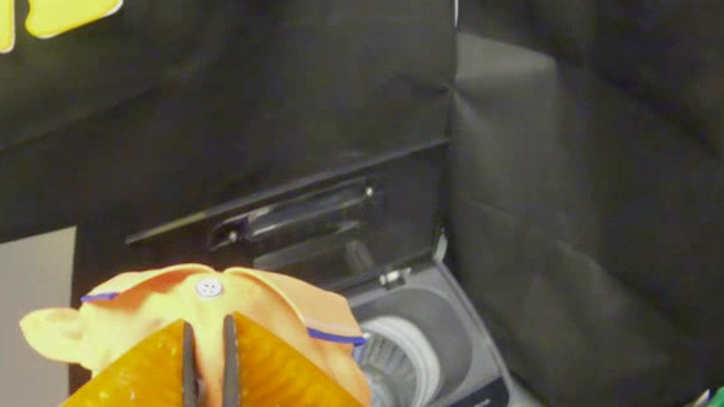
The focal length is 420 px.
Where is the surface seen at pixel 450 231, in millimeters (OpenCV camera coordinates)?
(214, 77, 972)

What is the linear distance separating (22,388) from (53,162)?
47.2cm

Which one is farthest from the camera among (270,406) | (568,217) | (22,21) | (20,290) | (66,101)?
(568,217)

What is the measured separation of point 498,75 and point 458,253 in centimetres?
46.8

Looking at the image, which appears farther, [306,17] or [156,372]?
[306,17]

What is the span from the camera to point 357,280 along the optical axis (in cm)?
51.2

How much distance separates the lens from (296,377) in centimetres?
10.4

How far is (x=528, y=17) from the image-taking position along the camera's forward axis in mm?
591

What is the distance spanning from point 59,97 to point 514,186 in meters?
0.79

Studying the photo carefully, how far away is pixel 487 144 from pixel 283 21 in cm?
46.0

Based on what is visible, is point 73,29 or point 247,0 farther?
point 247,0

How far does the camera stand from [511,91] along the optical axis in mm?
694

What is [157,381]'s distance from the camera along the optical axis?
0.09m

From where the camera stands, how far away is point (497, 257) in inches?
34.10

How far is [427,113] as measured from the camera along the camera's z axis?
0.85 metres

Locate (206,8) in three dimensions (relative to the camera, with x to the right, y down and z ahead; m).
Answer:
(-0.200, -0.313, 0.494)

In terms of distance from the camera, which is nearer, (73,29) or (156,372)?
(156,372)

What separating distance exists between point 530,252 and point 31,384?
2.656ft

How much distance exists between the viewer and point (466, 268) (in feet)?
3.18

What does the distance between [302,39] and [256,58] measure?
0.09 meters

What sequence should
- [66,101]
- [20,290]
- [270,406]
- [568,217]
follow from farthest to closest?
[568,217]
[66,101]
[20,290]
[270,406]

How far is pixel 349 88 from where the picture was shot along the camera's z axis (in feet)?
2.42

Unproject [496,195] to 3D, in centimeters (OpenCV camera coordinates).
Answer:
(27.7, -1.2, 81.7)
